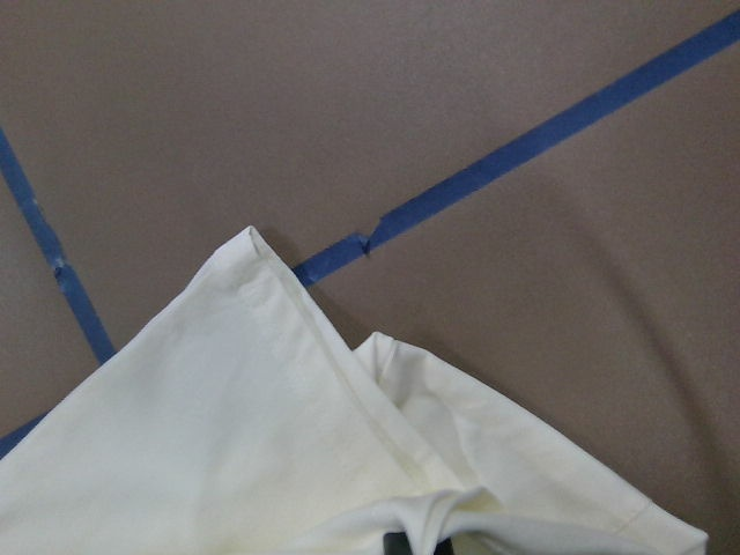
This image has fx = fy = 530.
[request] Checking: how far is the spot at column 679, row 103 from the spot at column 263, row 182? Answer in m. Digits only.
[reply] 0.165
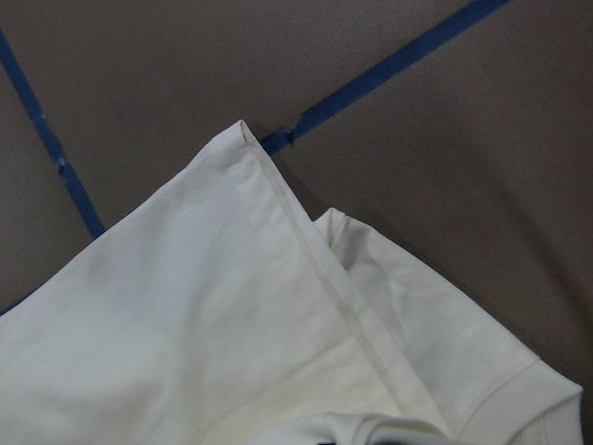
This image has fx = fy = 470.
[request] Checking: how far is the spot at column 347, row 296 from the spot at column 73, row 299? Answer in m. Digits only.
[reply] 0.164
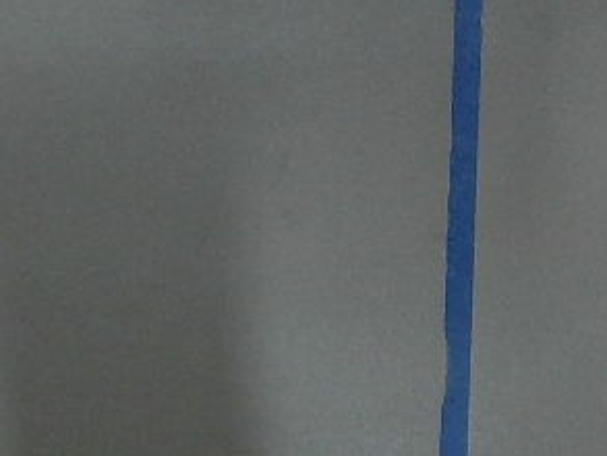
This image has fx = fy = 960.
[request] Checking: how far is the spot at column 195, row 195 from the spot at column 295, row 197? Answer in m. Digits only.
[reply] 0.036
